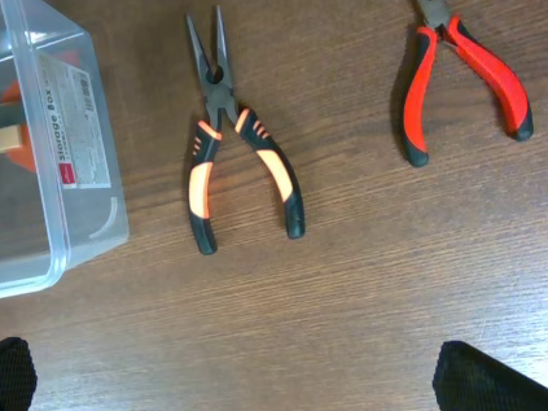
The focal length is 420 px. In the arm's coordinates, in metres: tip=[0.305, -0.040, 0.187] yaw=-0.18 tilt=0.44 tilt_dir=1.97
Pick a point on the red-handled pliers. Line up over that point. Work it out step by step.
Red-handled pliers: pixel (486, 64)
Spot straight below the gripper: (308, 241)
Offset right in the image ≈ 0.101 m
Offset up in the image ≈ 0.108 m
Image right, in the arm's axes = (cos(yaw), sin(yaw)) = (cos(-0.18), sin(-0.18)) = (0.984, -0.179)
Image up, in the arm's axes = (-sin(yaw), cos(yaw)) = (0.179, 0.984)
Move = offset right × image right + offset up × image up = 0.101 × (0.984, -0.179) + 0.108 × (0.179, 0.984) = (0.119, 0.088) m
Goal = tip + move = (0.305, -0.040) + (0.119, 0.088) = (0.424, 0.048) m
Distance to move = √(0.119² + 0.088²) = 0.148 m
Lined up before the move (within 0.02 m)? 0.148 ≥ 0.02, so no
